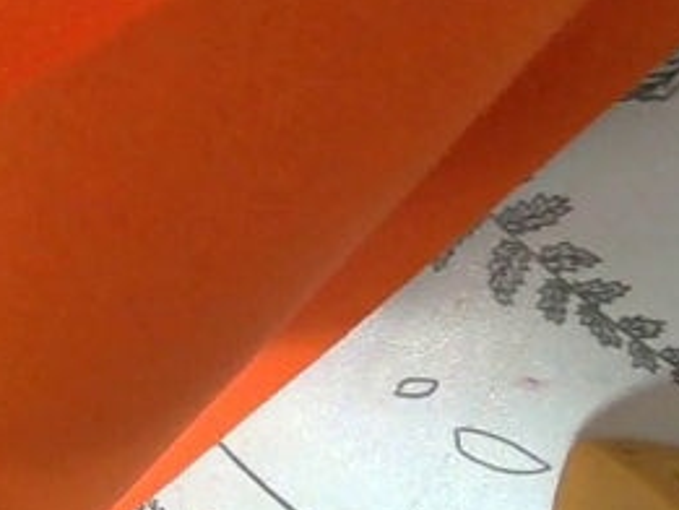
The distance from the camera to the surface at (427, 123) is 0.076 metres.
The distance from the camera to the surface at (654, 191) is 0.082 metres.
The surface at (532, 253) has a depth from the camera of 0.088 metres.
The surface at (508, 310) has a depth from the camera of 0.091 metres.
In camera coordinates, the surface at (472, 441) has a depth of 0.099 metres.
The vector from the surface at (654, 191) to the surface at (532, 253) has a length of 0.011 metres.
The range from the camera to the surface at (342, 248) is 0.084 metres.
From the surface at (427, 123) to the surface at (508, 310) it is 0.022 metres.
